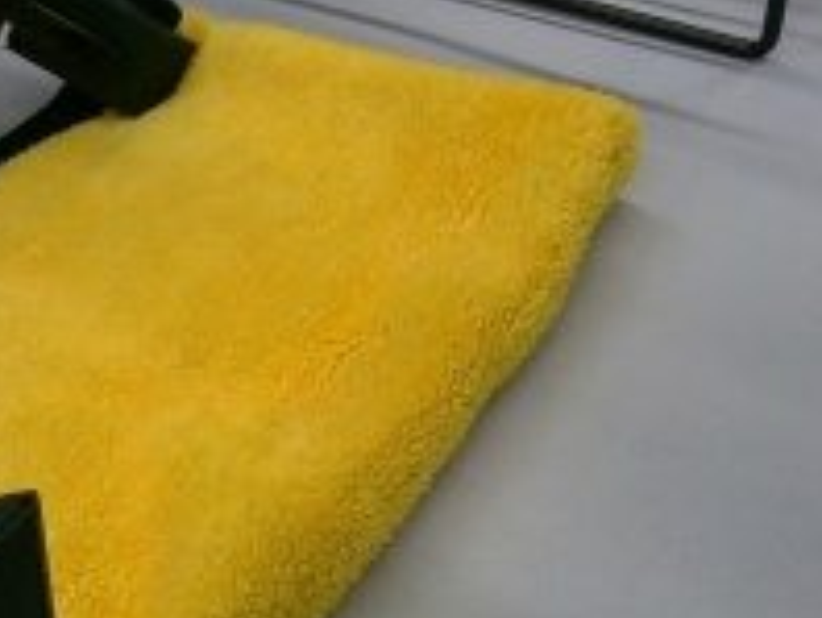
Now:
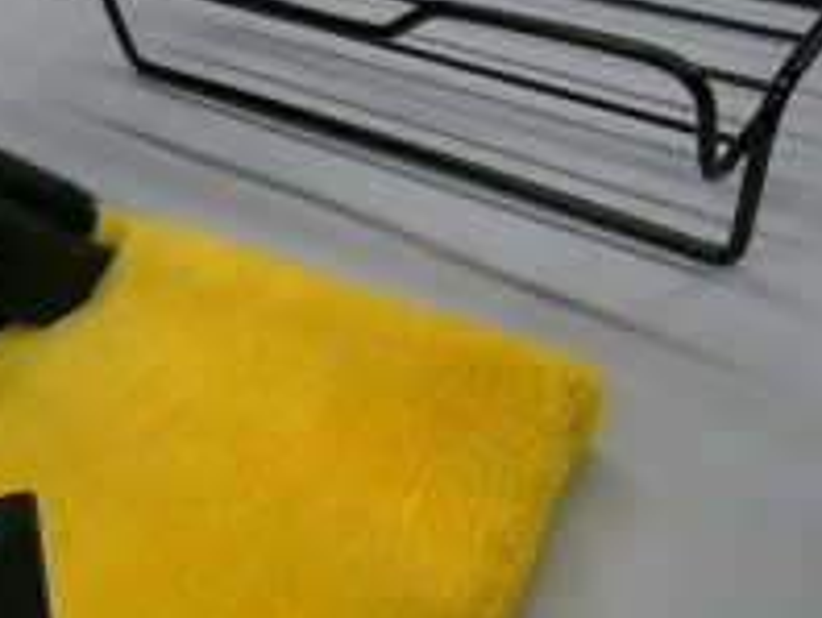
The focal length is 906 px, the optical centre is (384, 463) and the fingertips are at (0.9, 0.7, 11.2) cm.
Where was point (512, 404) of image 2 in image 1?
[560, 135]
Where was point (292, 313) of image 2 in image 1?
[364, 83]
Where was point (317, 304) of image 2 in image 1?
[386, 74]
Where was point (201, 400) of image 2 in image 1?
[282, 156]
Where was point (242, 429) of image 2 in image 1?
[319, 176]
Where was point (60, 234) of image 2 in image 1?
[150, 21]
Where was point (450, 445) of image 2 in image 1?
[504, 175]
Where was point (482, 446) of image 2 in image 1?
[533, 171]
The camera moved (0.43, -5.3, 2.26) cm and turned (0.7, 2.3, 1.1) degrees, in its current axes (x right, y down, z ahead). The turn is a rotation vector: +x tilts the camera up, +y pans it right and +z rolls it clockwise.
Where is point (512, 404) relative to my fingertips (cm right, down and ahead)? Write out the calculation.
Same point in image 1: (560, 135)
Lens distortion: small
Corrected for the turn = (560, 135) rotated by (-0.7, -2.3, -1.1) degrees = (516, 147)
Disparity in y = 147 - 404 = -257 px
Pixels from centre = 147 - 463 = -316 px
Depth = (focal length × move down - pixels from centre × move ahead) / disparity = (906 × (-5.3) - (-316) × 2.26) / (-257) = (-4801.8 - (-714.16)) / (-257) = -4087.64 / (-257) = 15.9 cm
Right of the camera = (x - centre x) × depth / focal length = (512 - 384) × 15.9 / 906 = 2.2 cm
Down from the camera = (y - centre y) × depth / focal length = (404 - 463) × 15.9 / 906 = -1.0 cm
Offset = (right, down, depth) - fingertips = (2.2, -1.0, 15.9) - (0.9, 0.7, 11.2) = (1.3, -1.7, 4.7) cm
Between the fingers? no
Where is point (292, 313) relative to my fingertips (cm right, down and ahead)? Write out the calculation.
Same point in image 1: (364, 83)
Lens distortion: small
Corrected for the turn = (364, 83) rotated by (-0.7, -2.3, -1.1) degrees = (321, 96)
Disparity in y = 96 - 313 = -217 px
Pixels from centre = 96 - 463 = -367 px
Depth = (focal length × move down - pixels from centre × move ahead) / disparity = (906 × (-5.3) - (-367) × 2.26) / (-217) = (-4801.8 - (-829.42)) / (-217) = -3972.38 / (-217) = 18.3 cm
Right of the camera = (x - centre x) × depth / focal length = (292 - 384) × 18.3 / 906 = -1.9 cm
Down from the camera = (y - centre y) × depth / focal length = (313 - 463) × 18.3 / 906 = -3.0 cm
Offset = (right, down, depth) - fingertips = (-1.9, -3.0, 18.3) - (0.9, 0.7, 11.2) = (-2.8, -3.7, 7.1) cm
Between the fingers? no
